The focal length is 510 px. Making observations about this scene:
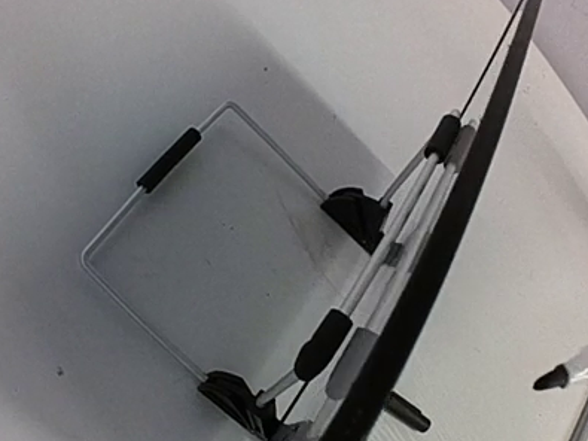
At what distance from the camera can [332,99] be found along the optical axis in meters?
0.413

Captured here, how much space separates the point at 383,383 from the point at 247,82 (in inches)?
12.85

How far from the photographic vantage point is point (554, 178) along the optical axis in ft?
1.845

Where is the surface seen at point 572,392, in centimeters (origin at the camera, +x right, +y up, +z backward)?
(28.6, -16.7, -44.2)

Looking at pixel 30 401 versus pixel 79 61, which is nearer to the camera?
pixel 30 401

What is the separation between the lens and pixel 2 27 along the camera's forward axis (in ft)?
0.959

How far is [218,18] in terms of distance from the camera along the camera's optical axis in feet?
1.271

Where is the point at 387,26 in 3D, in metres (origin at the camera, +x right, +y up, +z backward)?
(0.101, 0.203, -0.502)

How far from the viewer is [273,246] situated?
330mm

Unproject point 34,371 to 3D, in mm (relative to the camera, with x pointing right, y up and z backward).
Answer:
(-133, -78, -230)

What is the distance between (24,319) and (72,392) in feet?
0.153

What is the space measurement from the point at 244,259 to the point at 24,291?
0.135 m

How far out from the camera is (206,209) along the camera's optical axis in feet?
1.037

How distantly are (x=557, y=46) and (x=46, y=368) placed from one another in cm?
80.1

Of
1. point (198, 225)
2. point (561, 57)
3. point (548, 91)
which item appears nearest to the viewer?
point (198, 225)

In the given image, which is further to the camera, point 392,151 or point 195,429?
point 392,151

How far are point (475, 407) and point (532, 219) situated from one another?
0.226m

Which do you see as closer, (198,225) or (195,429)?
(195,429)

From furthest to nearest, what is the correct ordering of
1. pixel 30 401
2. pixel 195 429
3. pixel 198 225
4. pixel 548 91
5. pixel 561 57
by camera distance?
pixel 561 57 → pixel 548 91 → pixel 198 225 → pixel 195 429 → pixel 30 401

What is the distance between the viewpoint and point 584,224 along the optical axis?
1.852 ft

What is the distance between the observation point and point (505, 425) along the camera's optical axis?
378 mm

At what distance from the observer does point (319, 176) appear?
14.65 inches

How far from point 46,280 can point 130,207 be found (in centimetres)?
6.8
